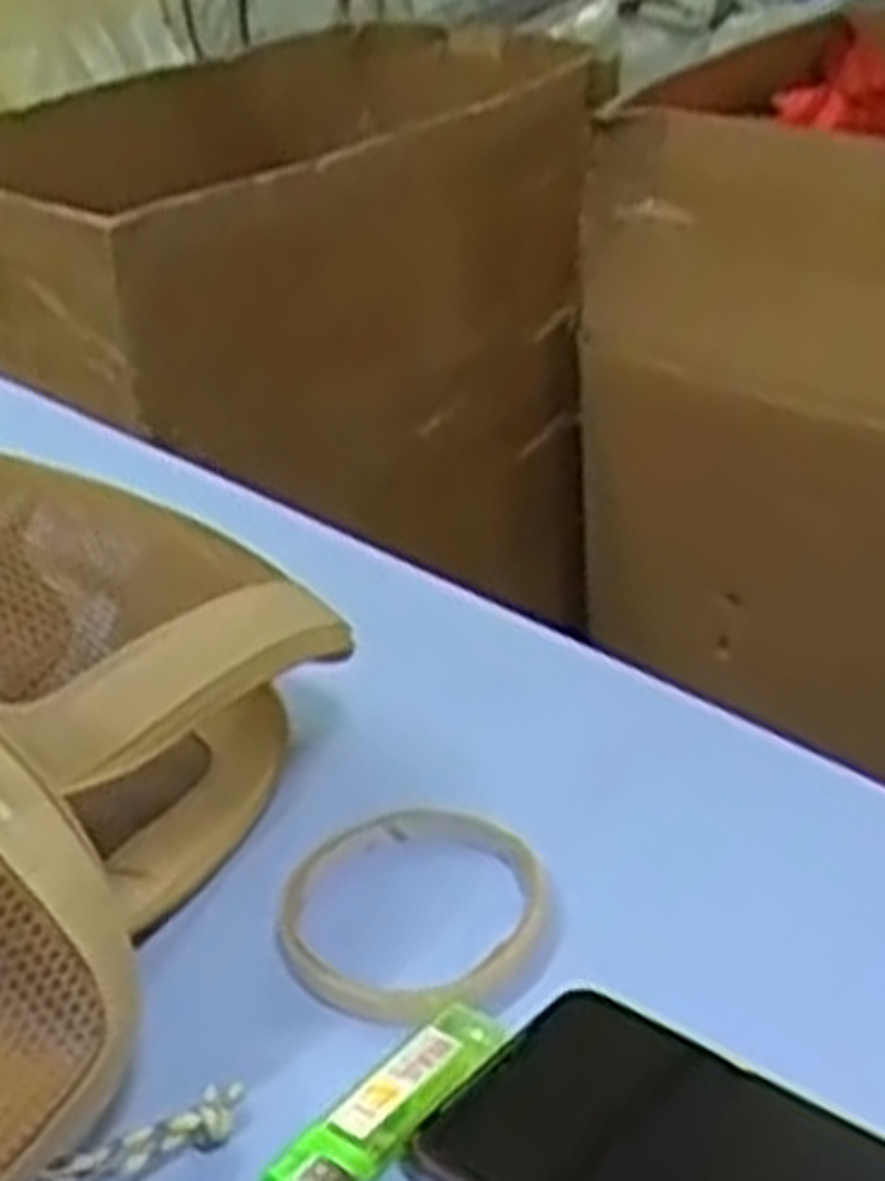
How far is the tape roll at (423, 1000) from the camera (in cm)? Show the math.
Edges: (277, 915), (553, 915)
Real size ≈ 8.4 cm
Size in the image = 553 − 277 = 276 px
Focal length ≈ 1750 px
Distance from the camera = focal length × real size / size in the image = 1750 × 8.4 / 276 = 53.3 cm
